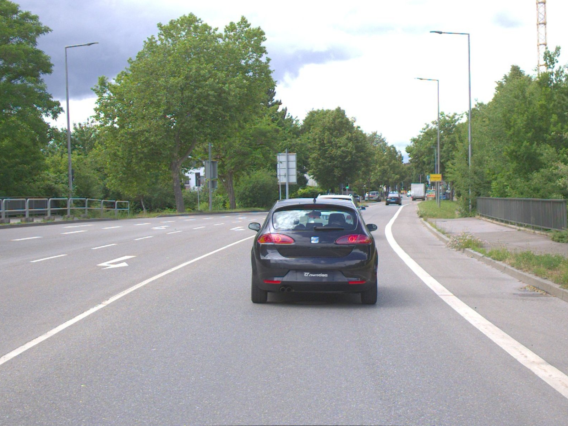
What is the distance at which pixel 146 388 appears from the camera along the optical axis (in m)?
9.27

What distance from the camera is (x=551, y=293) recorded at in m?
18.4

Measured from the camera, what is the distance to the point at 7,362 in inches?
416

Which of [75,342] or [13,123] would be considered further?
[13,123]

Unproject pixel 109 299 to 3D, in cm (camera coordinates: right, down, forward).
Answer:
(-235, 116, 1642)

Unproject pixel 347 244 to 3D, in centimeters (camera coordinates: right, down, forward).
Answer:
(81, 40, 1558)

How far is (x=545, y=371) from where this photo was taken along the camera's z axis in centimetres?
1024

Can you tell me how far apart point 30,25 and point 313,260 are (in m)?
47.9

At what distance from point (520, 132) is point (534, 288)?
3966cm

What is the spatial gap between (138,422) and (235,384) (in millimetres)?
1616

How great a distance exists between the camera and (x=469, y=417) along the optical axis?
823 centimetres

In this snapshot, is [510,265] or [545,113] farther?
[545,113]

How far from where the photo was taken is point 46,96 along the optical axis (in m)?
57.7

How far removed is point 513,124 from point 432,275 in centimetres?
4230

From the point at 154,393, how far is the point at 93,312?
5.80 m

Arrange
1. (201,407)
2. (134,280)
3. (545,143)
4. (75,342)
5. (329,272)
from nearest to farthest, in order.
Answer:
(201,407) → (75,342) → (329,272) → (134,280) → (545,143)

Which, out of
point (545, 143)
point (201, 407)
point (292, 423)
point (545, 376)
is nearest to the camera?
point (292, 423)

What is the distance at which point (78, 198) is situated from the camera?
222 ft

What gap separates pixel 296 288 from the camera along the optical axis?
15654 mm

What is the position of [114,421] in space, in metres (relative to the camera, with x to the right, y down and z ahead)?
(-1.10, 1.34, 7.91)

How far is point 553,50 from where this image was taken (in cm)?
5954

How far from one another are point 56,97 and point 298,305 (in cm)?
5128

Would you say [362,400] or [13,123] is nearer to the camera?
[362,400]
